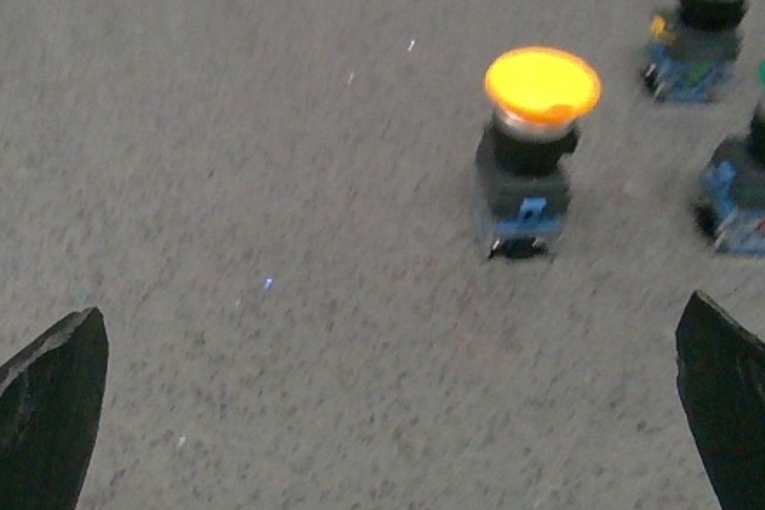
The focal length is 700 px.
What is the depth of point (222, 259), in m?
0.273
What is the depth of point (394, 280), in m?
0.263
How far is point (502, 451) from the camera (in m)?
0.209
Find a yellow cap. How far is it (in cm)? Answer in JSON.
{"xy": [543, 85], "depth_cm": 23.5}
